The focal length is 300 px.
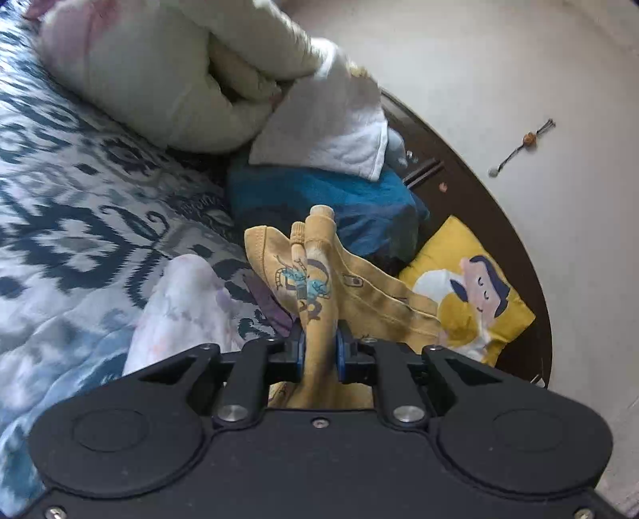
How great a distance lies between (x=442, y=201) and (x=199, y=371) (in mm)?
901

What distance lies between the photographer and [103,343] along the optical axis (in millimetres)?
194

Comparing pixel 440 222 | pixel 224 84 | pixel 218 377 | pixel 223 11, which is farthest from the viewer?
pixel 440 222

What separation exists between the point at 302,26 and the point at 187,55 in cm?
118.2

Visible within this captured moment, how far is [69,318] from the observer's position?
17.6cm

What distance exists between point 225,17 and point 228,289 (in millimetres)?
402

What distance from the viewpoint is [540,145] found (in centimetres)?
82.9

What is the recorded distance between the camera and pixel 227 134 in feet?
1.655

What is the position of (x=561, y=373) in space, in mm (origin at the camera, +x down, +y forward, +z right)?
(425, 761, 880)

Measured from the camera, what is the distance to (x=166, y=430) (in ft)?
0.163

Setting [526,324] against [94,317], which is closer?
[94,317]

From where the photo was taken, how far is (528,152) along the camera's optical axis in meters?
0.845

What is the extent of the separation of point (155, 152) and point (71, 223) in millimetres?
286

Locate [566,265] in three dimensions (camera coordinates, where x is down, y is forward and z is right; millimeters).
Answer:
(29, 789, 872)

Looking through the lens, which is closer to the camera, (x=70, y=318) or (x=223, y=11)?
(x=70, y=318)

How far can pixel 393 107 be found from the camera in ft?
3.097

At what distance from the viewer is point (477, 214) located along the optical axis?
0.832 meters

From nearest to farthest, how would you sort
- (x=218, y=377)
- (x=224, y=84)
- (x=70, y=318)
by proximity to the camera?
1. (x=218, y=377)
2. (x=70, y=318)
3. (x=224, y=84)

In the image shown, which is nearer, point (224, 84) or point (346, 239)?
point (224, 84)

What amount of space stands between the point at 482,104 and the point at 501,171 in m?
0.274

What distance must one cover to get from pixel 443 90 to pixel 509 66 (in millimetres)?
353

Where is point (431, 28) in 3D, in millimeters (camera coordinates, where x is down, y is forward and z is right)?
(-1009, 958, 487)

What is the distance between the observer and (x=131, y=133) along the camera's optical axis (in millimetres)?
421
